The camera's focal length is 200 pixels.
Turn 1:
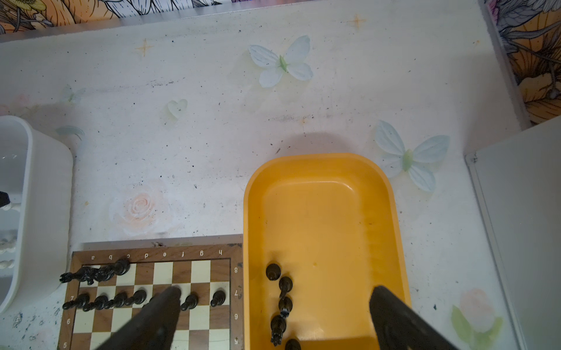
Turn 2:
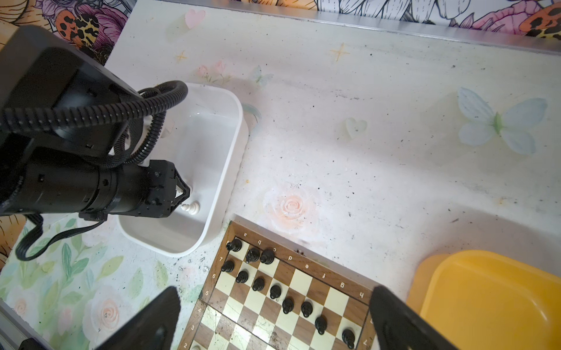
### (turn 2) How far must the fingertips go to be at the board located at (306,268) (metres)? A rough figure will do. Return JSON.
{"result_m": 0.20}

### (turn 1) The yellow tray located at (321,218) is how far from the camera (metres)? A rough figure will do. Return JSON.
{"result_m": 0.27}

